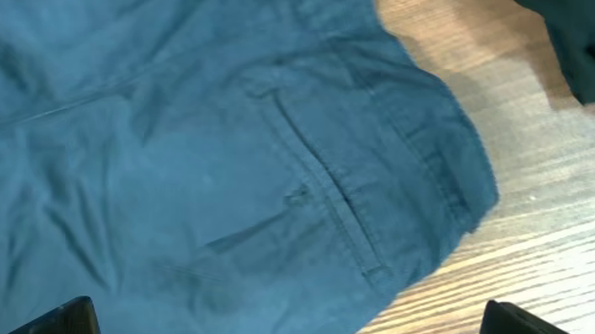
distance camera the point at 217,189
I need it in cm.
roughly 28.7cm
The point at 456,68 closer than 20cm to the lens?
no
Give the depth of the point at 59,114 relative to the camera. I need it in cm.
roughly 30.2cm
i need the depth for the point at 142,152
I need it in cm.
roughly 29.4cm
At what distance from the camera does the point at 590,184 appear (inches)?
roughly 9.9in
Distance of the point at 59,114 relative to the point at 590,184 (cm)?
roughly 37.4cm
